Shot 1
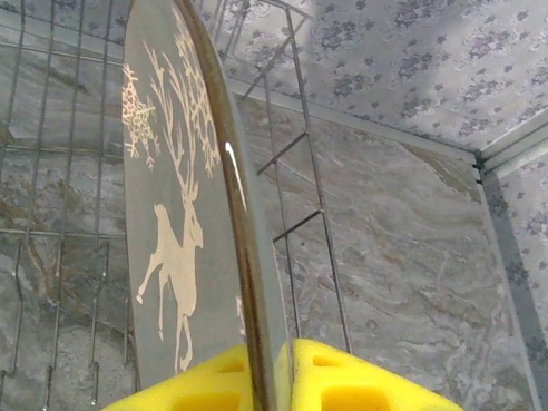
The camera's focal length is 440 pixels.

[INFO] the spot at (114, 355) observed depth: 35.4cm
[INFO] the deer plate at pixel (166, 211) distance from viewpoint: 18.0cm
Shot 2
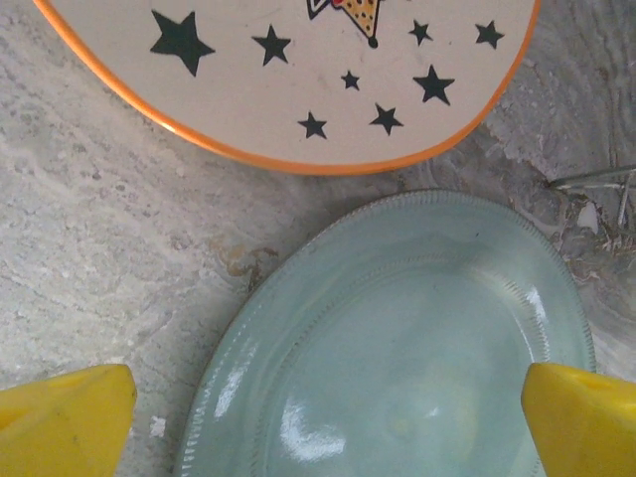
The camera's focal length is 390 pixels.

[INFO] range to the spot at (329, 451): 17.3cm
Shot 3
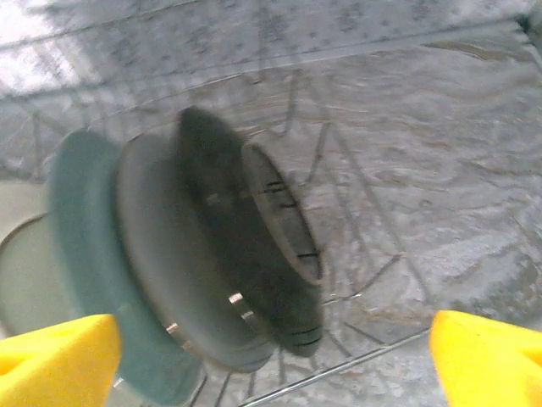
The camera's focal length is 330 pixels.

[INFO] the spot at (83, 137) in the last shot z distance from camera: 24.1cm
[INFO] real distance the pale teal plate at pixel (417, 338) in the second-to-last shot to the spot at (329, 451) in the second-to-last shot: 6.6cm
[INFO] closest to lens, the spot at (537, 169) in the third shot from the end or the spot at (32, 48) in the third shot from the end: The spot at (32, 48) in the third shot from the end
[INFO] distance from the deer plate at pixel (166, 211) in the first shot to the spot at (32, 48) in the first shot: 36.2cm
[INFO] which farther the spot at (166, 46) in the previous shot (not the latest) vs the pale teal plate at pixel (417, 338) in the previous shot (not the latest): The pale teal plate at pixel (417, 338) in the previous shot (not the latest)
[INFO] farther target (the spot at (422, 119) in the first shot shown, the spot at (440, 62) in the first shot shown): The spot at (422, 119) in the first shot shown
